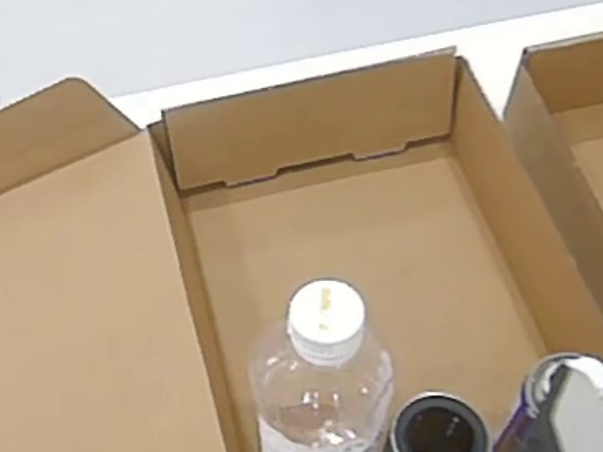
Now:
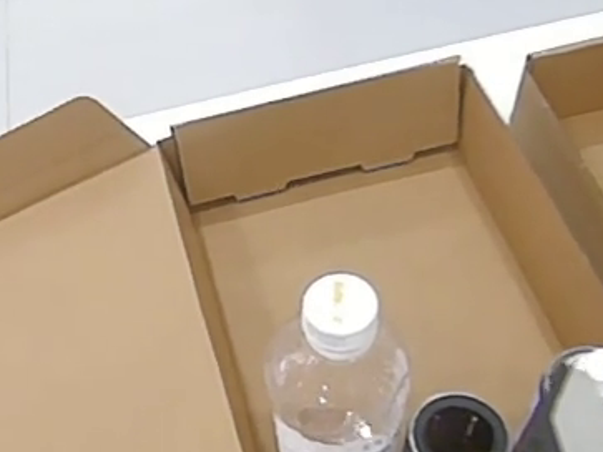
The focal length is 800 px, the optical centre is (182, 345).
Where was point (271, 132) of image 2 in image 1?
[263, 118]
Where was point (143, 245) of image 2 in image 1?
[131, 231]
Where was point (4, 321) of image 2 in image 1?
out of view
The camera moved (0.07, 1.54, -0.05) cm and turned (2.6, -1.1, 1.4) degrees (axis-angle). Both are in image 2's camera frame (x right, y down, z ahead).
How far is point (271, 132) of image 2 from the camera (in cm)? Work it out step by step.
In image 1: (263, 118)
Lens distortion: small
With the camera's turn undone = (263, 118) rotated by (-2.6, 1.1, -1.4) degrees = (272, 154)
Disparity in y = 154 − 132 = 22 px
Pixels from centre = 154 − 345 = -191 px
Depth = (focal length × move down − pixels from centre × move ahead) / disparity = (800 × 1.54 − (-191) × (-0.05)) / 22 = (1232 − 9.55) / 22 = 1222.45 / 22 = 55.6 cm
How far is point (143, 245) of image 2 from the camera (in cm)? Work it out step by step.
In image 1: (131, 231)
Lens distortion: small
With the camera's turn undone = (131, 231) rotated by (-2.6, 1.1, -1.4) degrees = (144, 269)
Disparity in y = 269 − 245 = 24 px
Pixels from centre = 269 − 345 = -76 px
Depth = (focal length × move down − pixels from centre × move ahead) / disparity = (800 × 1.54 − (-76) × (-0.05)) / 24 = (1232 − 3.8) / 24 = 1228.2 / 24 = 51.2 cm
